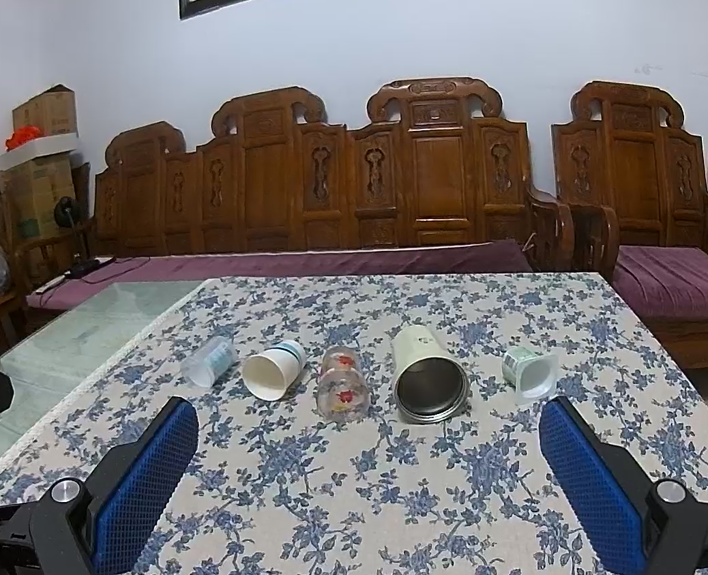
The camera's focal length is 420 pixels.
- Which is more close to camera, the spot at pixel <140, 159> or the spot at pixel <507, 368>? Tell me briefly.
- Should be the spot at pixel <507, 368>.
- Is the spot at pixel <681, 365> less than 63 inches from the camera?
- yes
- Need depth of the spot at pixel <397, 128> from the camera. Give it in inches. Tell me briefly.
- About 61.1 inches from the camera.
